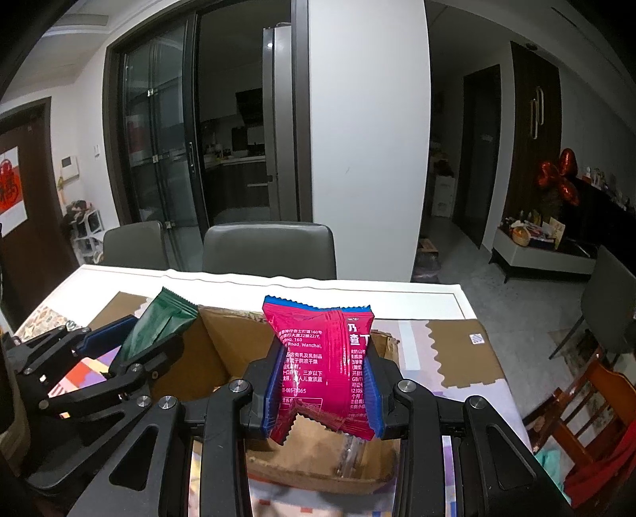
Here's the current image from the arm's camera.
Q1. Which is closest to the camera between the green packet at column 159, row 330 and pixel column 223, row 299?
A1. green packet at column 159, row 330

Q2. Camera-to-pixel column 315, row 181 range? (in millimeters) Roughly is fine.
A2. 1202

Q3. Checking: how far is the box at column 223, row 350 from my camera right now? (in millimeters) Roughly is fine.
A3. 307

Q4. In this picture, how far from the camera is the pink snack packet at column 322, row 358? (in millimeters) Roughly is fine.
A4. 98

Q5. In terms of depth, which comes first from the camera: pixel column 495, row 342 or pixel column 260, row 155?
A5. pixel column 495, row 342

